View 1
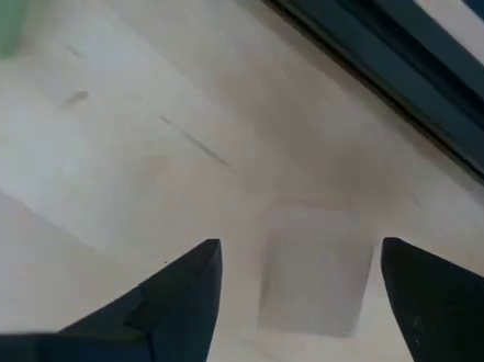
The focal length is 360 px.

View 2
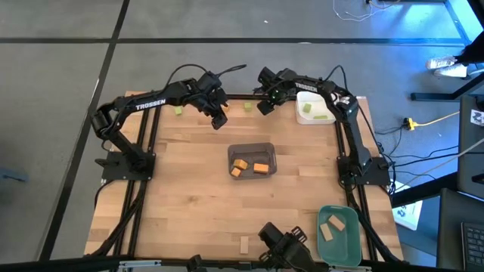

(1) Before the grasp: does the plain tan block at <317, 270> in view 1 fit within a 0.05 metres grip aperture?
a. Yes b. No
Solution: a. Yes
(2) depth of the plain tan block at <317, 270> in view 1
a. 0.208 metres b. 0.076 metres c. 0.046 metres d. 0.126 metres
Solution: d. 0.126 metres
